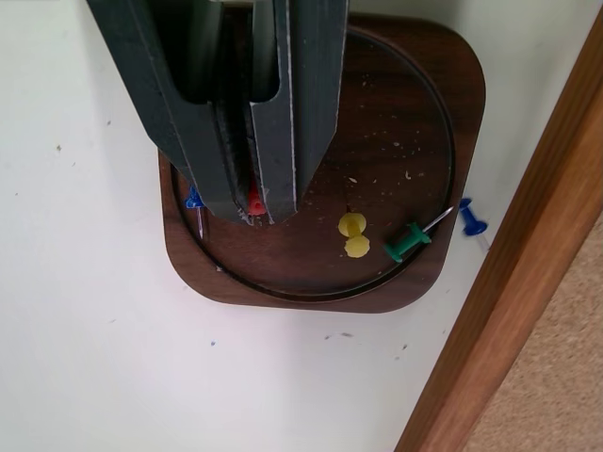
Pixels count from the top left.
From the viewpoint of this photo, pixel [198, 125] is 6 cm away.
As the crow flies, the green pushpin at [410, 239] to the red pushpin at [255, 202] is 6 cm.
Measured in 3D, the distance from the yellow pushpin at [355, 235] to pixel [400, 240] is 4 cm.
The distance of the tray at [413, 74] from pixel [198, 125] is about 7 cm.
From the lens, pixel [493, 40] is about 11 cm away.
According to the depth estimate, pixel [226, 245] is 12 cm from the camera.
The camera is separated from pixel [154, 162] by 12 cm.
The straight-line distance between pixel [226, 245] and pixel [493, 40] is 10 cm.
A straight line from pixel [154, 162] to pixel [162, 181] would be 1 cm long.
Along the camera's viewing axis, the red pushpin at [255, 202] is 9 cm out.
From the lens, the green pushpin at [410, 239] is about 12 cm away.
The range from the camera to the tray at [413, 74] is 10 cm.
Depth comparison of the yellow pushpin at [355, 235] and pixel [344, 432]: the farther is pixel [344, 432].
